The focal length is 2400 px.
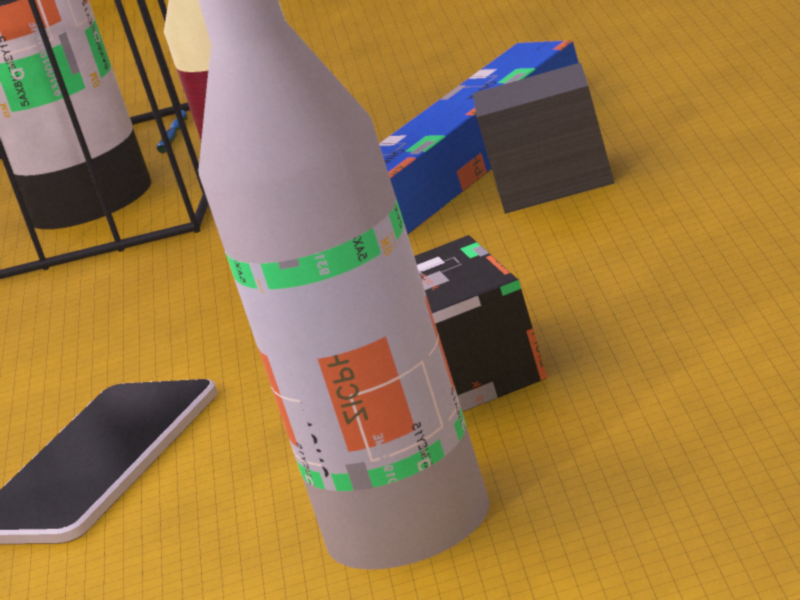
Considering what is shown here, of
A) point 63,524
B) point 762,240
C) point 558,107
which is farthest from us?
point 558,107

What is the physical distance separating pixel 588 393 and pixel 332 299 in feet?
0.642

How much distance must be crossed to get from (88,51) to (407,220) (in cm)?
28.9

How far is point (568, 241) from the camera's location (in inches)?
51.92

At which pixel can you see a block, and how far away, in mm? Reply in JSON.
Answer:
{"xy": [542, 138], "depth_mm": 1366}

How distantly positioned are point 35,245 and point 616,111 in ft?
1.230

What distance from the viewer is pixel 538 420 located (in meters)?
1.130

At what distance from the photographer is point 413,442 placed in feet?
3.350

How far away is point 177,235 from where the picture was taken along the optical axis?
151.0 cm

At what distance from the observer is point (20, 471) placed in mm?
1226

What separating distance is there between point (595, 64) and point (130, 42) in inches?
12.54

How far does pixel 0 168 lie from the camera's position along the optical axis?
5.751 feet

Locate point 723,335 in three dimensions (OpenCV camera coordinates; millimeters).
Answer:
(156, 17, 1156)

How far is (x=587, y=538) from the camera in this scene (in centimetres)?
101.5

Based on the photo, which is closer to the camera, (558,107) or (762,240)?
(762,240)

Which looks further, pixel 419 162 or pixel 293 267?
pixel 419 162

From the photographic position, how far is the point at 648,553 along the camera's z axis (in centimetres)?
99.0

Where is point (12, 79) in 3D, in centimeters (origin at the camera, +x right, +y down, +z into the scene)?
(-25.0, -14.2, 154.6)
